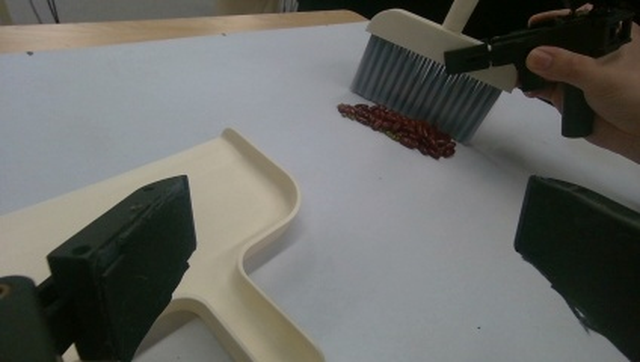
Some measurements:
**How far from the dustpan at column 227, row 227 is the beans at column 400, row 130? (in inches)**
They're about 8.4 in apart.

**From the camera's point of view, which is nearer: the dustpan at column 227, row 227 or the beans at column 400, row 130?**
Should be the dustpan.

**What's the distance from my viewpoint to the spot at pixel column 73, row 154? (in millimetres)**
It's about 219 mm away.

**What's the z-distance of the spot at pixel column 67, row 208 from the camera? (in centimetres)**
Its depth is about 18.7 cm.

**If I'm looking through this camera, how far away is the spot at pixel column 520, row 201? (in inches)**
Depth: 12.5 in.

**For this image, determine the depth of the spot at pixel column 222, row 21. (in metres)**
0.495 m.

